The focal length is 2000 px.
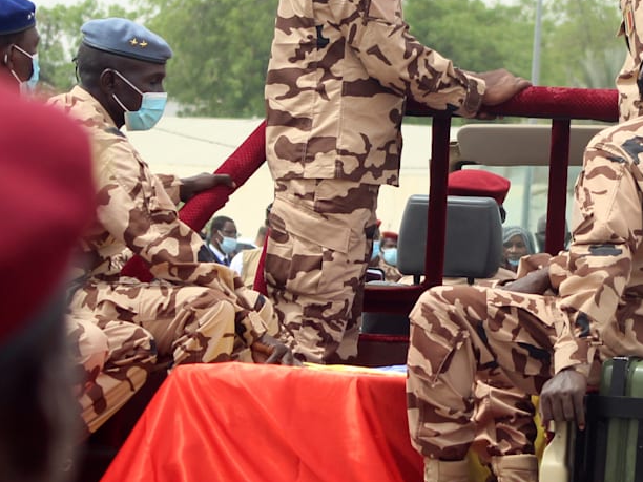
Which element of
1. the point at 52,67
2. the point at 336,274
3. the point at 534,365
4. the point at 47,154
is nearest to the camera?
the point at 47,154

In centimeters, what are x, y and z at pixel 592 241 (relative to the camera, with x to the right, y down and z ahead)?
(68, 0, 499)

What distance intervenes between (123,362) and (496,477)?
42.6 inches

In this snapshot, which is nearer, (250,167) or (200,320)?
(200,320)

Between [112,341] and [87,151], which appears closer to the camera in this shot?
[87,151]

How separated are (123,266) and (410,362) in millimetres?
1048

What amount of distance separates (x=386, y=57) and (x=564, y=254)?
150cm

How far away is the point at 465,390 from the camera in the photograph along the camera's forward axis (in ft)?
16.7

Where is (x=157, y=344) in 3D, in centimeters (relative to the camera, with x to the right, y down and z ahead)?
(-46, 29, 559)

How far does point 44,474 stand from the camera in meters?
1.32

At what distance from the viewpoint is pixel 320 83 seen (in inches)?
257

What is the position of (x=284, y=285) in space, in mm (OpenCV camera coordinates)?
(-119, 141, 6393)

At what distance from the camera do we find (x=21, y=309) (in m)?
1.17

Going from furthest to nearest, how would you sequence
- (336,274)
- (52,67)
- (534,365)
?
1. (52,67)
2. (336,274)
3. (534,365)

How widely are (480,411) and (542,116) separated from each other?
5.76 feet

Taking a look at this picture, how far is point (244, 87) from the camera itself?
6196 centimetres

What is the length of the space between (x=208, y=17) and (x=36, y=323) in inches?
2422

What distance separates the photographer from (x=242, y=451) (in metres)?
5.32

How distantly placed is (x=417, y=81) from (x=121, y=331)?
143cm

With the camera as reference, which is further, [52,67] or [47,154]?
[52,67]

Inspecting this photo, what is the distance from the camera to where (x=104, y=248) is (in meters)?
5.68

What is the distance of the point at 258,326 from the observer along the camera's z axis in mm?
5833

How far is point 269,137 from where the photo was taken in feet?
21.5
